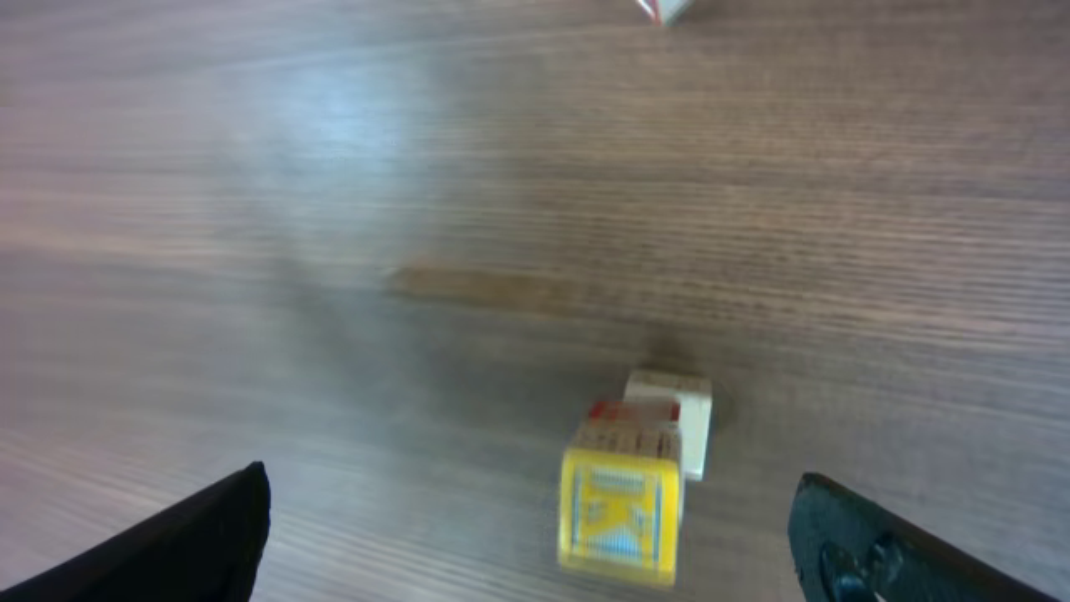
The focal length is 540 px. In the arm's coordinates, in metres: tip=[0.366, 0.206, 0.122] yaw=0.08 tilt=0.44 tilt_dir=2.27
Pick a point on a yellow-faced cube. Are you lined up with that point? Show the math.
Yellow-faced cube: at (622, 479)
Spot straight below the gripper: (617, 363)
Error right in the picture ~ 0.011 m
Error up in the picture ~ -0.014 m
Picture right, in the arm's axes = (cos(yaw), sin(yaw)) = (cos(0.08), sin(0.08)) = (0.997, 0.080)
Picture up, in the arm's axes = (-sin(yaw), cos(yaw)) = (-0.080, 0.997)
Move = error right * picture right + error up * picture up = 0.011 * (0.997, 0.080) + (-0.014) * (-0.080, 0.997) = (0.012, -0.013) m
Target = tip + move = (0.366, 0.206) + (0.012, -0.013) = (0.378, 0.193) m
Distance to move = sqrt(0.012**2 + (-0.013)**2) = 0.018 m
Lined up (within 0.02 m)? 0.018 < 0.02, so yes
